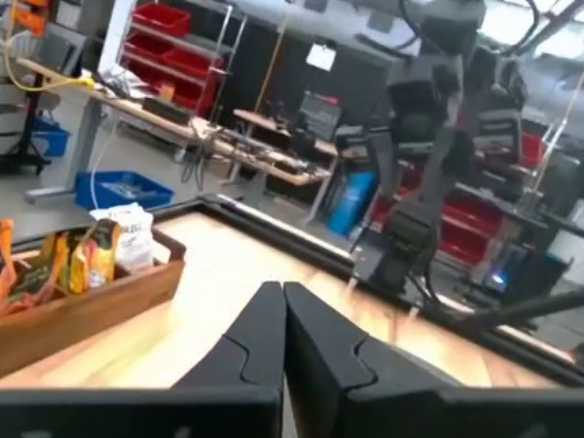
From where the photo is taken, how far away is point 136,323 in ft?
1.361

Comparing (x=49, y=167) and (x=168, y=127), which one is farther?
(x=49, y=167)

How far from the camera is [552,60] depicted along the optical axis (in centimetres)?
425.1

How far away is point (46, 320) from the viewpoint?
0.308 m

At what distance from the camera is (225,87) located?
498.1 centimetres

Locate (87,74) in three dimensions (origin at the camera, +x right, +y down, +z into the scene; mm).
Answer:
(-1194, -848, 2468)

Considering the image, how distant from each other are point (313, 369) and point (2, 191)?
2.991m

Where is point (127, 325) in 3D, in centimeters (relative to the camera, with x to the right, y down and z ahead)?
(-15.8, 10.2, 40.4)

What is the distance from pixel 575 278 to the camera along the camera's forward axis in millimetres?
3948

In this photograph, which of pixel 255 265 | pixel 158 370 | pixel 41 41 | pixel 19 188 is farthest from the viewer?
pixel 19 188

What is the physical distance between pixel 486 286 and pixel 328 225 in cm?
155.7

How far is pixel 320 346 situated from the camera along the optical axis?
71 millimetres

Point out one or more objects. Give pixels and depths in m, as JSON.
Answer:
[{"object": "tea sachets", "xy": [49, 257], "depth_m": 0.339}]

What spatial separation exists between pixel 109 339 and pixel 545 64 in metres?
4.829

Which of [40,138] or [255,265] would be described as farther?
[40,138]

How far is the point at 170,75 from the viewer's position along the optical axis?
4985 mm

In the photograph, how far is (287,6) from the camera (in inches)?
190.61

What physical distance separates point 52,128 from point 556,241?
4.204 metres
